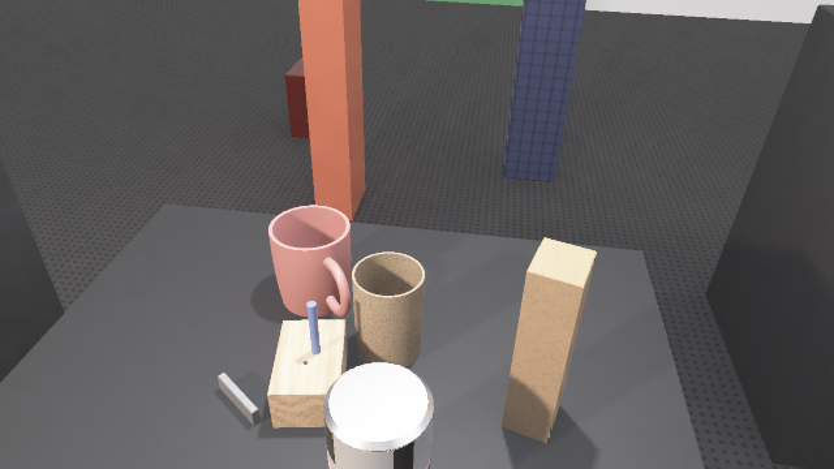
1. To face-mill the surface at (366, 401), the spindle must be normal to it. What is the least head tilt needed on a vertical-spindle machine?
0°
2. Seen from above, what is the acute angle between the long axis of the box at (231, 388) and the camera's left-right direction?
46°
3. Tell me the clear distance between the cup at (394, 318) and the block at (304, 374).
0.8 cm
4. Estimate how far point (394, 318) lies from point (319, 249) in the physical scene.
10.4 cm
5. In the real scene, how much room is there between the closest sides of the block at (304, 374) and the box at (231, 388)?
1.1 cm
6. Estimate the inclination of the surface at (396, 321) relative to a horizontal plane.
89°
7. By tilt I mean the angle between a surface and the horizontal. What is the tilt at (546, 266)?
0°
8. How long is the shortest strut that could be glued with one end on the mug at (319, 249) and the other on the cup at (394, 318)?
0.6 cm
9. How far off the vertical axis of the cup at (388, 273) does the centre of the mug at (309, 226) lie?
11.2 cm
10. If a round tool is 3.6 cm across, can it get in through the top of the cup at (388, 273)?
yes
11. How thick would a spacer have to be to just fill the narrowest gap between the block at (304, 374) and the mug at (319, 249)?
1.4 cm
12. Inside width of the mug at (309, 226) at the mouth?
7.4 cm
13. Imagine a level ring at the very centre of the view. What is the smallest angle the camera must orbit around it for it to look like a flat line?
35°
